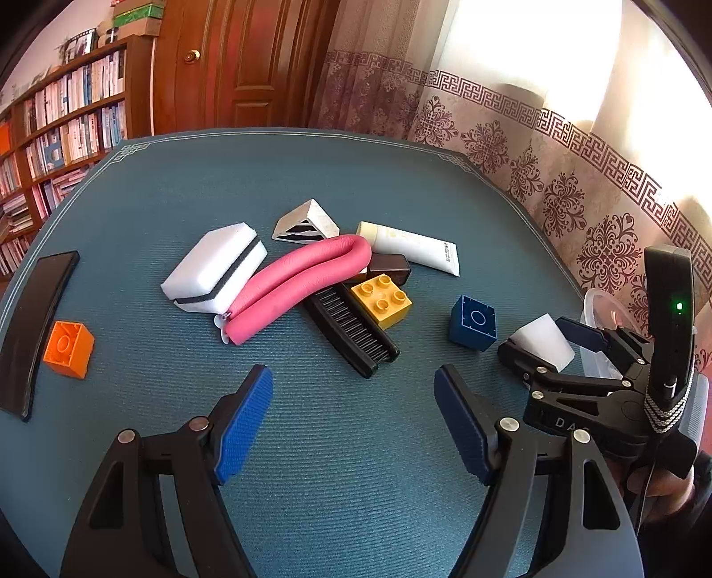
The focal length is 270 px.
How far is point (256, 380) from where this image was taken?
0.097m

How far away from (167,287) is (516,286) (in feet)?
1.030

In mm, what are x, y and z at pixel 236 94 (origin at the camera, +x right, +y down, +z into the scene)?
(-519, -909, 894)

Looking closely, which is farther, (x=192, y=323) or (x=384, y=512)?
(x=192, y=323)

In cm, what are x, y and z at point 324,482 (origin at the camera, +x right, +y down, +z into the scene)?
(-1.4, 9.6, 11.8)

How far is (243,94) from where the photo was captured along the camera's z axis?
908 mm

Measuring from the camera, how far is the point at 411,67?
56.0cm

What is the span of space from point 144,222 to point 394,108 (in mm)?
738

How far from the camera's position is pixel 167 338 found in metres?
0.147

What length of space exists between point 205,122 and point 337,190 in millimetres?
1141

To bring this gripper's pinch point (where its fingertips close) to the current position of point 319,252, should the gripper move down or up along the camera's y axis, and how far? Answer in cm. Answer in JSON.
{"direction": "up", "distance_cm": 6.5}

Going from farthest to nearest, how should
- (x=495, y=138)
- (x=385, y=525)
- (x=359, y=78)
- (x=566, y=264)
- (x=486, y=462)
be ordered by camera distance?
(x=359, y=78) → (x=495, y=138) → (x=566, y=264) → (x=385, y=525) → (x=486, y=462)

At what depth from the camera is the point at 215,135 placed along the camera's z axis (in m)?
0.378

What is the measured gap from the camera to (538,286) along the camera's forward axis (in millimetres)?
268

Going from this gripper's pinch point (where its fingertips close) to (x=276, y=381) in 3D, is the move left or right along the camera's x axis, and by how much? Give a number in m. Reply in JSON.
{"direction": "left", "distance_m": 0.043}

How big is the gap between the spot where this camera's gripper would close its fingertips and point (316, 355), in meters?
0.041

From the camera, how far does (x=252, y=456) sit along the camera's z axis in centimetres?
11.8

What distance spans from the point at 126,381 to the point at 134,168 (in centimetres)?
34.9

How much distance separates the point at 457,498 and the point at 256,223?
0.870 feet

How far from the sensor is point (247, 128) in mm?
414

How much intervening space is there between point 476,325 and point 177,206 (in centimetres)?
30.0

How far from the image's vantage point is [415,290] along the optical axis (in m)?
0.220

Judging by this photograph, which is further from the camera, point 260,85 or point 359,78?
point 260,85

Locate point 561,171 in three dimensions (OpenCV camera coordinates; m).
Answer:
(0.359, -0.215, 0.327)

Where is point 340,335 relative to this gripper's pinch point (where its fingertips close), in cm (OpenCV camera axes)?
(-0.6, -1.2, 3.0)

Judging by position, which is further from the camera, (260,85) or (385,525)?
(260,85)

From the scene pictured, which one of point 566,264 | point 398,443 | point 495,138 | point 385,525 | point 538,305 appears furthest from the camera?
point 495,138
